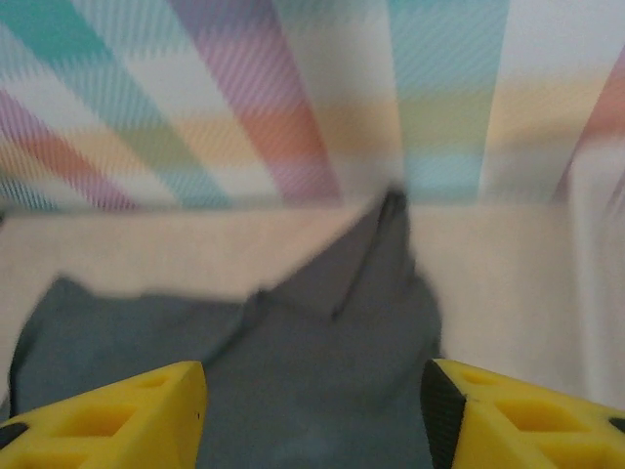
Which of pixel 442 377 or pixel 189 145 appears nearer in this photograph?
pixel 442 377

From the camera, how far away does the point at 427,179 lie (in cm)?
47.4

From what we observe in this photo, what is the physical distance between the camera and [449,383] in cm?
7.7

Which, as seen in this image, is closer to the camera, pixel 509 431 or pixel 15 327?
pixel 509 431

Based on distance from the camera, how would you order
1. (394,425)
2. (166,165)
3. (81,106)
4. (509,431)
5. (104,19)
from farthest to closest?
(166,165), (81,106), (394,425), (104,19), (509,431)

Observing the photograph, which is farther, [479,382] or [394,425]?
[394,425]

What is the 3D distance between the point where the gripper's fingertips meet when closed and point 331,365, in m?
0.351

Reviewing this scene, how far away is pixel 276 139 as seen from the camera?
0.446 metres

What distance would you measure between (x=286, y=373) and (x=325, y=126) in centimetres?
28.0

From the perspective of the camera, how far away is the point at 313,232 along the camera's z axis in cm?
51.1

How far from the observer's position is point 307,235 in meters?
0.511

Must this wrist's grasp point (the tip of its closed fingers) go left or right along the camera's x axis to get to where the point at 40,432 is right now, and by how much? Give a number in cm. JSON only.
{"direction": "left", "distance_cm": 4.5}

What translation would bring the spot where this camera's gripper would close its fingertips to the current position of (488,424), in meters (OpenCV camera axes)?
(0.028, -0.004, -0.031)

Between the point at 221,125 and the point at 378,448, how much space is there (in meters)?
0.382

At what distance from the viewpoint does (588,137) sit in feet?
1.222

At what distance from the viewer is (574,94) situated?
33.8cm

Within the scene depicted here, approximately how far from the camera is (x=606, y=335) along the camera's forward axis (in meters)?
0.362

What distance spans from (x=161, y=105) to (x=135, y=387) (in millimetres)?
406

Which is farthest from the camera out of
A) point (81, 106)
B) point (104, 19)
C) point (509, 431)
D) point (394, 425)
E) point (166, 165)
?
point (166, 165)

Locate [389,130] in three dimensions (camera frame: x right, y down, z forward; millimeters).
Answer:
(87, -112, 409)

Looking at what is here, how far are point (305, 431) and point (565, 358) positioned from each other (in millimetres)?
269

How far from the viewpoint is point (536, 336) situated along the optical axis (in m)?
0.382

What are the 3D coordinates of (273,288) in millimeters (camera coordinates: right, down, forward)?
(-43, 67, 489)

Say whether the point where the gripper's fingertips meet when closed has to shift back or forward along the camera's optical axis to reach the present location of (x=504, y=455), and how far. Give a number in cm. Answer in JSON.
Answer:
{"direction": "back", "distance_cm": 3.6}

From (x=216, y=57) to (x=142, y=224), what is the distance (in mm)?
341

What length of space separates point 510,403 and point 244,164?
0.461 meters

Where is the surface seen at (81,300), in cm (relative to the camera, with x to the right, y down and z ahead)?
(-33.6, 9.6, 56.6)
